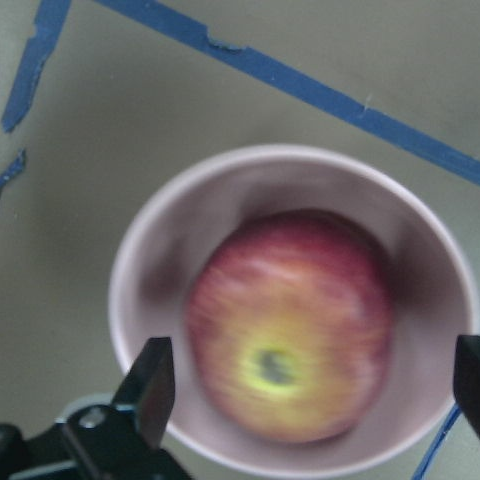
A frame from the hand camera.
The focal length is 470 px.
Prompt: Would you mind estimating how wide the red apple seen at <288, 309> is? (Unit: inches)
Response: 3.1 inches wide.

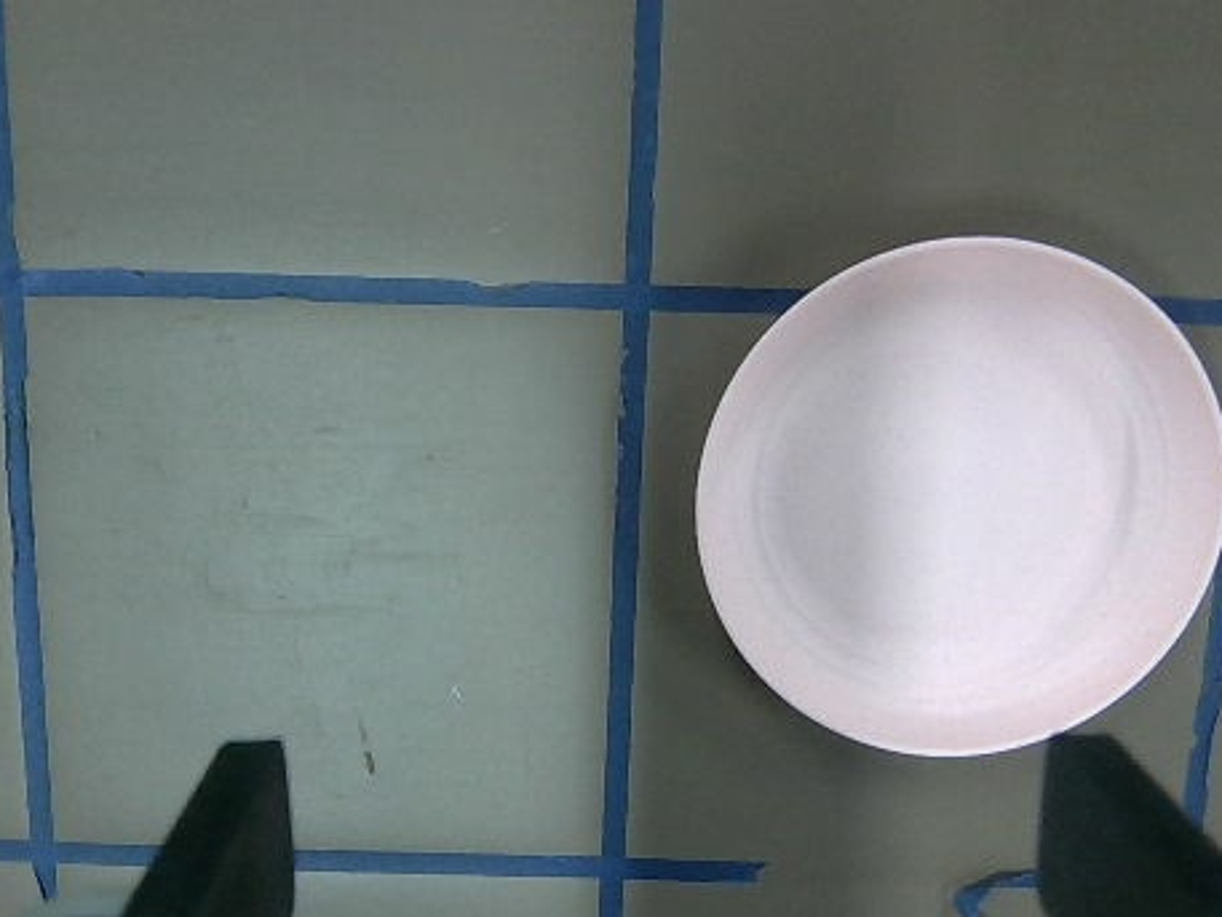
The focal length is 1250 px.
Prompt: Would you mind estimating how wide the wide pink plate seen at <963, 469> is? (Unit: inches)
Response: 7.8 inches wide.

